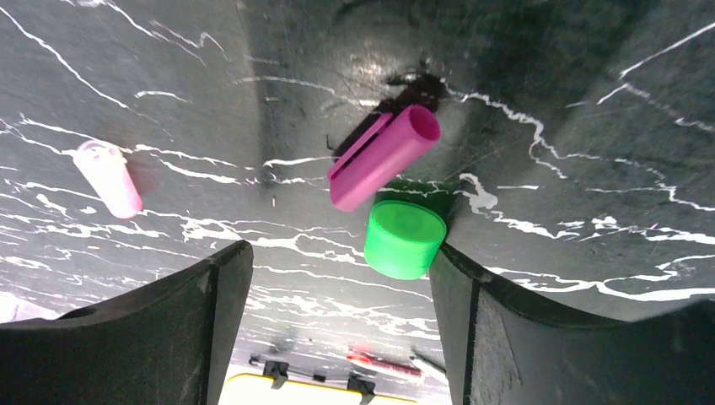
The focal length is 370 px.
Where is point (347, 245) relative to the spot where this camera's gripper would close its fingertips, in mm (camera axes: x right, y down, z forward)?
(3, 0, 16)

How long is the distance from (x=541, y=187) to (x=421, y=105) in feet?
0.15

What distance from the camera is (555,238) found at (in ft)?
0.43

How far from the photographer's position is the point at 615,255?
13.2 cm

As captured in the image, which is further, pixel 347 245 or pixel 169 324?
pixel 347 245

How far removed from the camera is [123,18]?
0.268ft

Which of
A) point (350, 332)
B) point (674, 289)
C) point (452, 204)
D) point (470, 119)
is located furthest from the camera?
point (350, 332)

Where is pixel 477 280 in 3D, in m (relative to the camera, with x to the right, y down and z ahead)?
(0.032, 0.020, 0.097)

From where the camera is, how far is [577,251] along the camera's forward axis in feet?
0.44

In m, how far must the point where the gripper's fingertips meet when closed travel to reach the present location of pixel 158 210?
0.09

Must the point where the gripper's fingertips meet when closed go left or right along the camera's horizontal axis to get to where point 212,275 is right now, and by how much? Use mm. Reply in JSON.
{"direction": "left", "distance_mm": 35}

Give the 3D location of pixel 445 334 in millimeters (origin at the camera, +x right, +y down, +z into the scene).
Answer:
(30, 43, 123)

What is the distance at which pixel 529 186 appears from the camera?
0.11m

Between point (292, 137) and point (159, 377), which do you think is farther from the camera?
point (292, 137)

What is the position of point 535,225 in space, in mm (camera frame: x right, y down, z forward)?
(61, 7, 125)

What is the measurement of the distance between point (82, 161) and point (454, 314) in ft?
0.43

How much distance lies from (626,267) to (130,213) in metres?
0.20

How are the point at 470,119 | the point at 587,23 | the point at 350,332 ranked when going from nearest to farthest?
the point at 587,23, the point at 470,119, the point at 350,332

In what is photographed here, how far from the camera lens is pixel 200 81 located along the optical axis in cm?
9.4

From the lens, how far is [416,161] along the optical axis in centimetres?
10.7

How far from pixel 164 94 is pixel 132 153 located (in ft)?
0.14

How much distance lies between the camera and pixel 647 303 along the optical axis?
0.535 ft

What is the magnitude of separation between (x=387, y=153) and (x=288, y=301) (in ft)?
0.65

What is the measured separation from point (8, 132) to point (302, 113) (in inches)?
4.65

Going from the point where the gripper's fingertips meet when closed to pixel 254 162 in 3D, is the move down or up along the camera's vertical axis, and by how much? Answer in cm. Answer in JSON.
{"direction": "up", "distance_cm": 3.2}

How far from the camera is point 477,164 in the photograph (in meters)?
0.10

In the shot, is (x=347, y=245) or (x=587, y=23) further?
(x=347, y=245)
